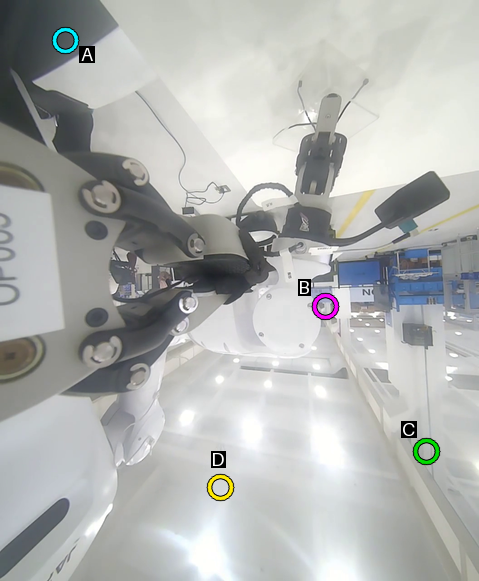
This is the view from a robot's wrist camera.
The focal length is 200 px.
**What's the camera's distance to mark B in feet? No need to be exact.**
20 feet

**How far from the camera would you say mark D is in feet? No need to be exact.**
12 feet

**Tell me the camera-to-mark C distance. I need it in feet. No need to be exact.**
13 feet

